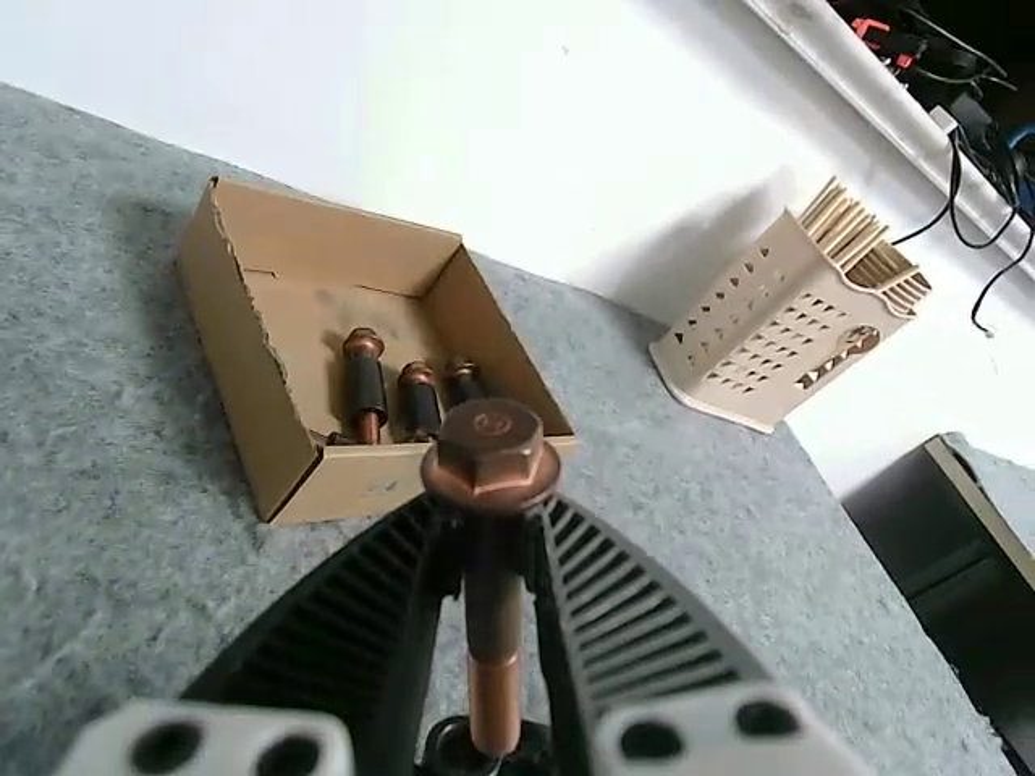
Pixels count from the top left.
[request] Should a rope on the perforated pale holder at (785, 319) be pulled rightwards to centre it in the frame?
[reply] No
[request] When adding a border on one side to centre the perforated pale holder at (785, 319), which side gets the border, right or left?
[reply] Right
